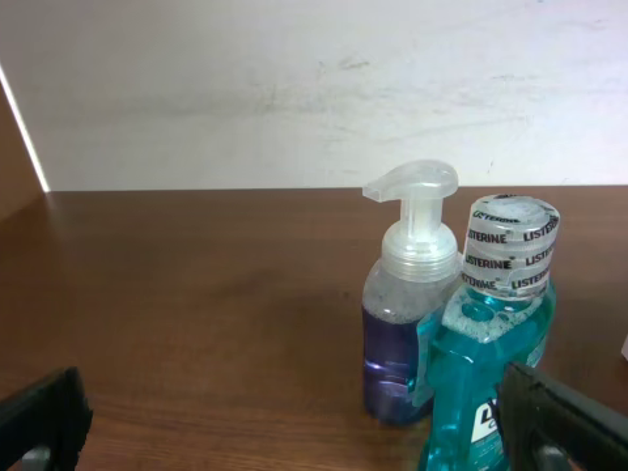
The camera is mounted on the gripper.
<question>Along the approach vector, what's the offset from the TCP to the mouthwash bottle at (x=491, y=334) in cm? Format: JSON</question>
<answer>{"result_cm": 5.9}</answer>
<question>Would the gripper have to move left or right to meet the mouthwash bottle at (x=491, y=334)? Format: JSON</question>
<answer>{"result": "right"}</answer>
